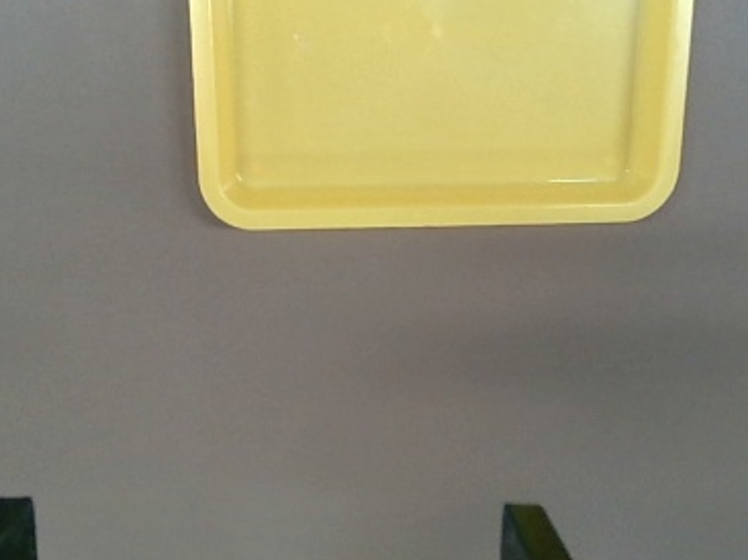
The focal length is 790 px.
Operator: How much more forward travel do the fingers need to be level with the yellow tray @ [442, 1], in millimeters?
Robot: The fingertips would draw even with the yellow tray @ [442, 1] after a forward move of 402 millimeters.
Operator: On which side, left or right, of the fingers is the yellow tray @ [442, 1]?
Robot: For alignment with the yellow tray @ [442, 1], the direction of travel is right.
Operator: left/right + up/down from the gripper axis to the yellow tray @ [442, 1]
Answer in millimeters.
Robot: The alignment correction needed for the yellow tray @ [442, 1] in the gripper's own frame is 93 millimeters to the right and 172 millimeters up.
